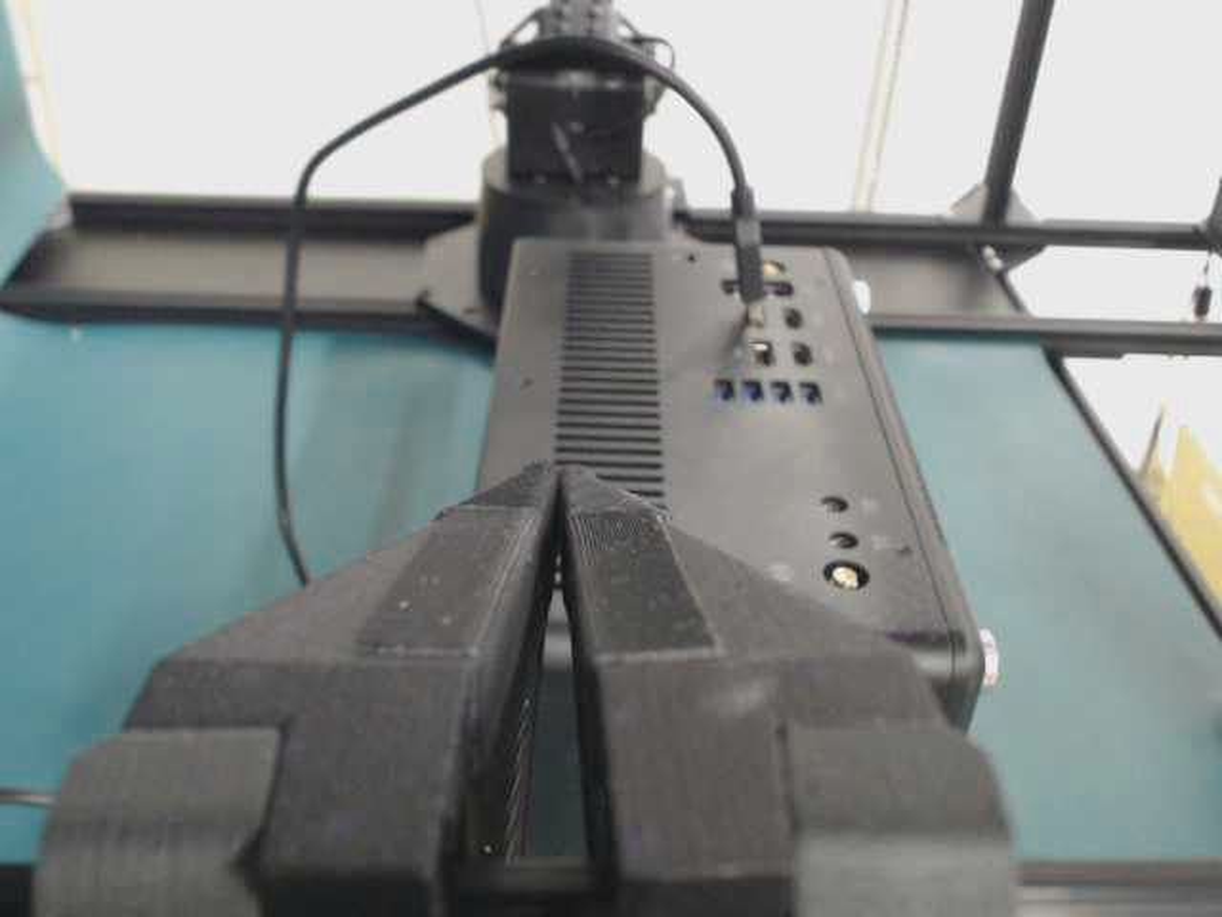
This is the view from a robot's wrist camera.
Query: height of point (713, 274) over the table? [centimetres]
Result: 19.7 centimeters
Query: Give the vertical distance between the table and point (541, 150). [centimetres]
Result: 13.8 centimeters
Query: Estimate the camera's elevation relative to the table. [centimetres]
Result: 38.8 centimeters
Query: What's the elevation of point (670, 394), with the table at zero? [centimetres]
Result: 19.7 centimeters
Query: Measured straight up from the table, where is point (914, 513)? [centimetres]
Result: 20.0 centimeters
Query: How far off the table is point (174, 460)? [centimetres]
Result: 0.0 centimeters
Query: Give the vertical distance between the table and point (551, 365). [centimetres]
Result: 19.6 centimeters
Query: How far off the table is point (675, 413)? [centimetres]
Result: 19.7 centimeters
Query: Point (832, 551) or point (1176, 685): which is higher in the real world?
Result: point (832, 551)
